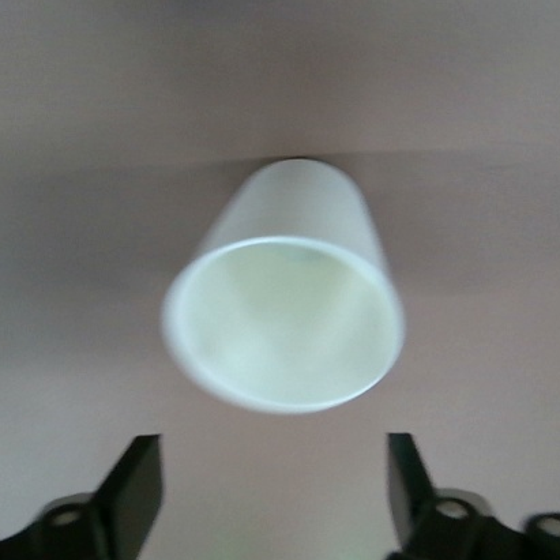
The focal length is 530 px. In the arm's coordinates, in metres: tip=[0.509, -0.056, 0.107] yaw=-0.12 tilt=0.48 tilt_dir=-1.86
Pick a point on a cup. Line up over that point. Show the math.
Cup: pixel (267, 327)
Spot straight below the gripper: (285, 375)
Error right in the image ≈ -0.009 m
Error up in the image ≈ 0.005 m
Image right, in the arm's axes = (cos(yaw), sin(yaw)) = (cos(-0.12), sin(-0.12)) = (0.993, -0.120)
Image up, in the arm's axes = (-sin(yaw), cos(yaw)) = (0.120, 0.993)
Move = error right * image right + error up * image up = -0.009 * (0.993, -0.120) + 0.005 * (0.120, 0.993) = (-0.008, 0.006) m
Target = tip + move = (0.509, -0.056) + (-0.008, 0.006) = (0.501, -0.050) m
Distance to move = sqrt((-0.008)^2 + 0.006^2) = 0.010 m
Lined up before moving (within 0.02 m)? 0.010 < 0.02, so yes
